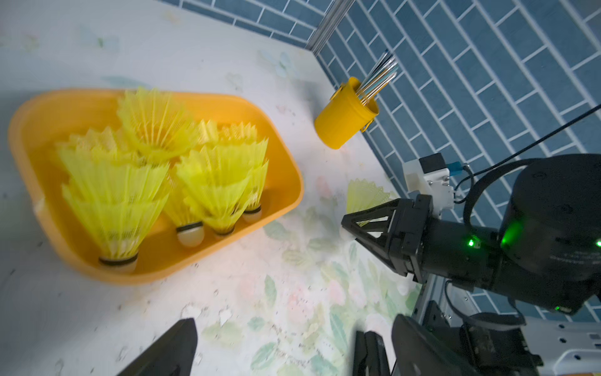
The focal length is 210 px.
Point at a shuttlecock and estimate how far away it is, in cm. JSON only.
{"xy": [159, 127], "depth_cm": 21.2}
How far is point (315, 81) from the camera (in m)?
0.593
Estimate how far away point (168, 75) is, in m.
0.312
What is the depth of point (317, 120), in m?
0.492
